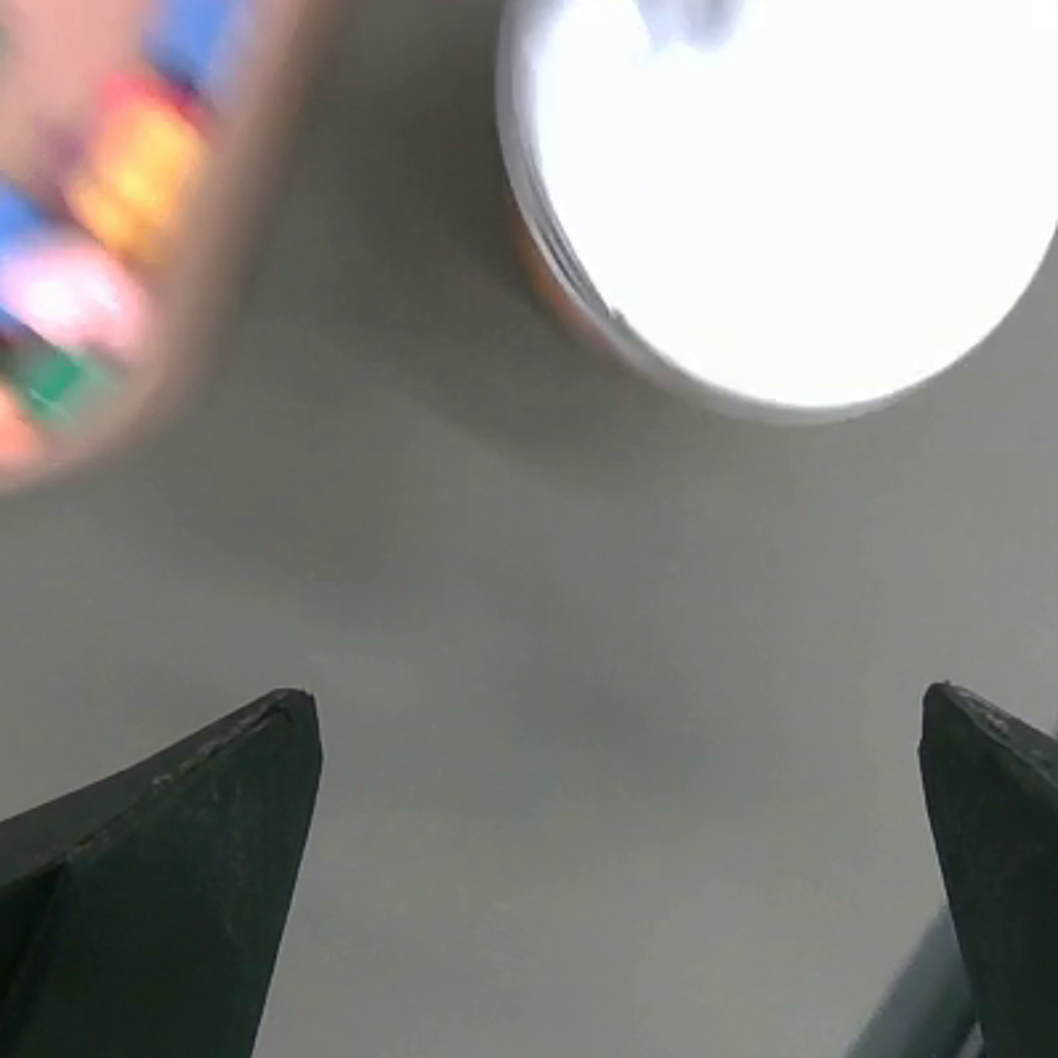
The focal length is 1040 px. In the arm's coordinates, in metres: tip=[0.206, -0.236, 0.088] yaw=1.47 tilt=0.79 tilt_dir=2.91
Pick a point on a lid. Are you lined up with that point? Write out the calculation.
Lid: pixel (793, 155)
Going straight down, the gripper lands at: (575, 641)
Error right in the picture ~ 0.027 m
Error up in the picture ~ 0.080 m
Picture right, in the arm's axes = (cos(yaw), sin(yaw)) = (cos(1.47), sin(1.47)) = (0.101, 0.995)
Picture up, in the arm's axes = (-sin(yaw), cos(yaw)) = (-0.995, 0.101)
Move = error right * picture right + error up * picture up = 0.027 * (0.101, 0.995) + 0.080 * (-0.995, 0.101) = (-0.077, 0.035) m
New position = tip + move = (0.206, -0.236) + (-0.077, 0.035) = (0.129, -0.201) m
Length of the move = sqrt((-0.077)**2 + 0.035**2) = 0.085 m
Lined up (within 0.02 m)? 0.085 >= 0.02, so no
